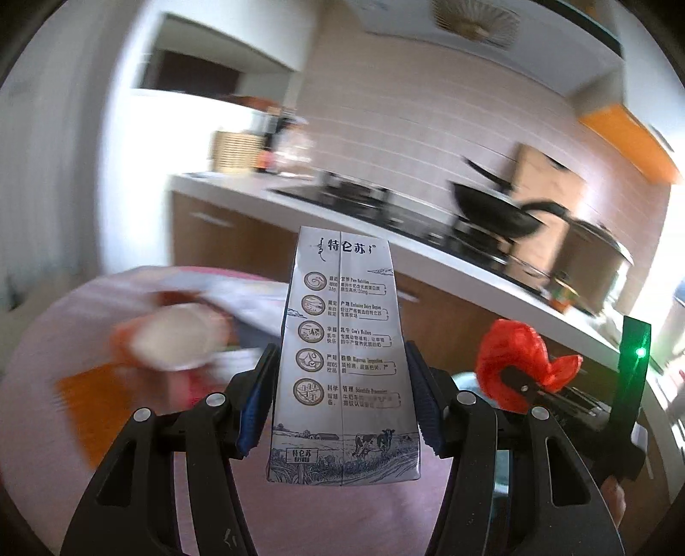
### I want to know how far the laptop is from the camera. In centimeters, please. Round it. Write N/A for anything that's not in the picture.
N/A

### Distance from pixel column 398, row 159 to pixel column 567, row 251? In centimeters, please. Round it.
71 cm

### Find the upright milk carton and give the pixel. Write N/A for anything that's not in the picture.
column 343, row 355

